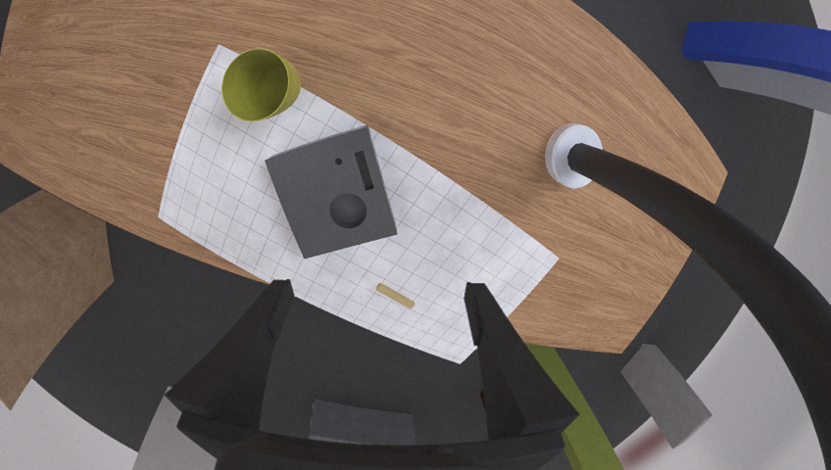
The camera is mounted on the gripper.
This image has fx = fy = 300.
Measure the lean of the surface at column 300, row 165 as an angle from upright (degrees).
90°.
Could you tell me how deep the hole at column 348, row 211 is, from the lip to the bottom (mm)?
17 millimetres.
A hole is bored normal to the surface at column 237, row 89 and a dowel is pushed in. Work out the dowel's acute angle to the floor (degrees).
4°.
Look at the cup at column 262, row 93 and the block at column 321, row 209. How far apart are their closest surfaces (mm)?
44 millimetres.
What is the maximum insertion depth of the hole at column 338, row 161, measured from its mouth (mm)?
8 millimetres.
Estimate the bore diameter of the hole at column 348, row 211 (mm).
44 millimetres.
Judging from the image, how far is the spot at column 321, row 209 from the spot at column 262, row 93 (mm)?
159 millimetres.
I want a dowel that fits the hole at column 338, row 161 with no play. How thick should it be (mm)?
8 millimetres.
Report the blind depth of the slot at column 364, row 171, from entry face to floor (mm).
12 millimetres.
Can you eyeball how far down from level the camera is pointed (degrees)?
64°.
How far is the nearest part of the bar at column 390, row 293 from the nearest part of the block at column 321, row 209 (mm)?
81 millimetres.
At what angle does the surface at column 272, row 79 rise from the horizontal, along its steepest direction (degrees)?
0°.
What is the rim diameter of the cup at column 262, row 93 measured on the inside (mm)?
68 millimetres.
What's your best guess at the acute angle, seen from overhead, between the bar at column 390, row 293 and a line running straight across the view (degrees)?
39°.
